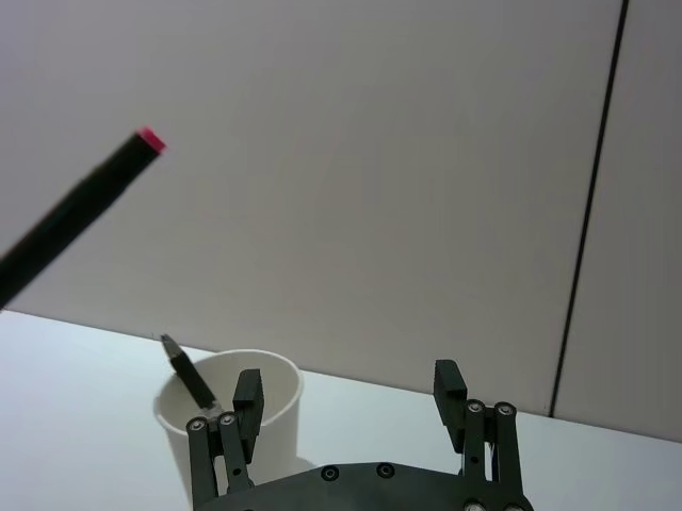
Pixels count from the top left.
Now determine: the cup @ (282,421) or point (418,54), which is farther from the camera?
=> Probably point (418,54).
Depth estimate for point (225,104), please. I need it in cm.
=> About 39.2 cm from the camera.
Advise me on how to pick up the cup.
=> Grip it gently around the sides and keep it upright so the object inside doesn't fall out.
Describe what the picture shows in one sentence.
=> An open black gripper is in front of a white cup with a dark, slim object in it on a white surface, while a black stick-like object with a pinkish-red tip enters from the left.
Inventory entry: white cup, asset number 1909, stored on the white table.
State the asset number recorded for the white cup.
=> The asset number recorded for the white cup is 1909.
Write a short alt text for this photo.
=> Robot gripper facing a white cup
